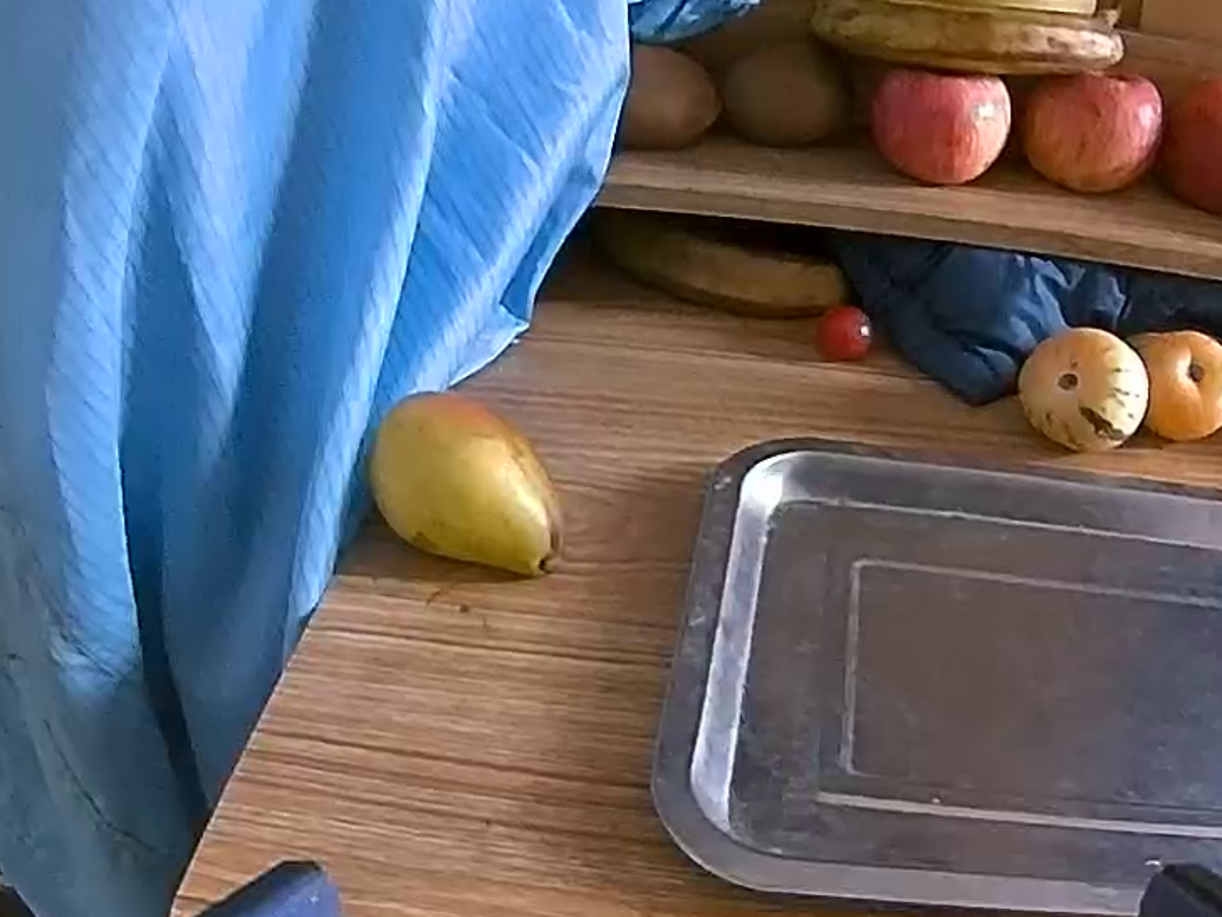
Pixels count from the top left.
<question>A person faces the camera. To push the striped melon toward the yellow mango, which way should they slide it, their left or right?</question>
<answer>right</answer>
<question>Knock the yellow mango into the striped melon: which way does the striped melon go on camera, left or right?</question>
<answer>right</answer>
